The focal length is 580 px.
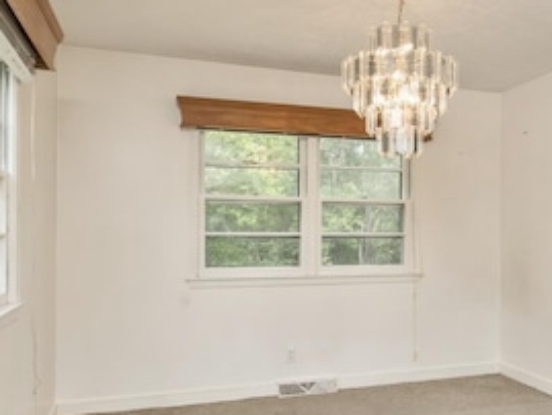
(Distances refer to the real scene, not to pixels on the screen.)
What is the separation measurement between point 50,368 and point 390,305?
8.14 ft

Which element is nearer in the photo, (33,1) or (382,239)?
(33,1)

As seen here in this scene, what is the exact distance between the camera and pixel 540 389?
4.31 meters

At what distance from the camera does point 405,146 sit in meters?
2.76

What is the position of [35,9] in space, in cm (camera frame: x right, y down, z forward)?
(-99, -84, 270)

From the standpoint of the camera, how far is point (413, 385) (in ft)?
15.2

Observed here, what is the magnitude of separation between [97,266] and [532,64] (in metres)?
3.46

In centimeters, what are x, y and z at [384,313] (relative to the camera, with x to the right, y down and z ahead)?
(91, 87, 472)

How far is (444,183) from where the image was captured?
4850mm

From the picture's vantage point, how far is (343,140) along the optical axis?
15.4ft

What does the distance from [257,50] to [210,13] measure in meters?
0.71

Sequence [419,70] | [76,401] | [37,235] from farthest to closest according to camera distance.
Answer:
[76,401] > [37,235] > [419,70]

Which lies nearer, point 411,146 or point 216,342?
point 411,146

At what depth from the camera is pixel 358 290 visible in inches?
184

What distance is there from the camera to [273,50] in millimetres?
4118

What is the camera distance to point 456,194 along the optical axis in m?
4.87

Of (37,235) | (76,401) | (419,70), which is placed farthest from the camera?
(76,401)

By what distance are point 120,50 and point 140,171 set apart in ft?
2.83

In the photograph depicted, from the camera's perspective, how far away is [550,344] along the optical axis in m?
4.22

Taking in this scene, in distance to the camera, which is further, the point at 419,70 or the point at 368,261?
the point at 368,261

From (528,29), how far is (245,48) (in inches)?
74.4

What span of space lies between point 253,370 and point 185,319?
2.11 ft

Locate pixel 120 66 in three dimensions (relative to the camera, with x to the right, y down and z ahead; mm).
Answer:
(-1066, -1001, 4404)
